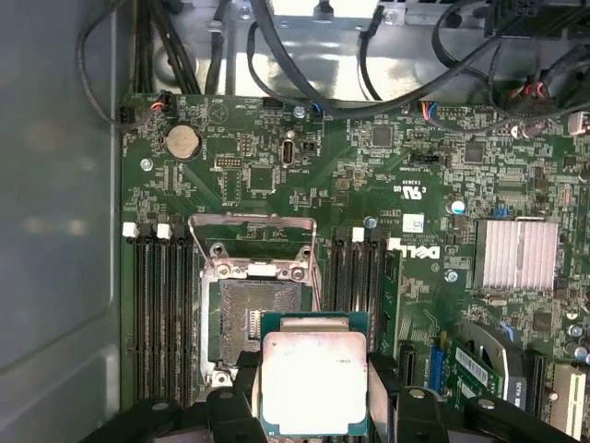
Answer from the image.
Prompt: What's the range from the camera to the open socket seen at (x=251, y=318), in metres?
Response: Maybe 0.232 m.

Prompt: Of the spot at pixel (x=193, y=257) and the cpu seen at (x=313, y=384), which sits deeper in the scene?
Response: The spot at pixel (x=193, y=257), I'd say.

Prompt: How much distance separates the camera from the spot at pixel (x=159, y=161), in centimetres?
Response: Roughly 23.2 cm.

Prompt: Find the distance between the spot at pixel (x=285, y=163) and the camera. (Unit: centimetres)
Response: About 21.9 cm from the camera.

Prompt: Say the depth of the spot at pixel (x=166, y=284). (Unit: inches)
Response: Somewhere near 9.2 in.

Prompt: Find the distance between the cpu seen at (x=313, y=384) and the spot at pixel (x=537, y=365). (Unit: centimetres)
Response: roughly 17.6 cm

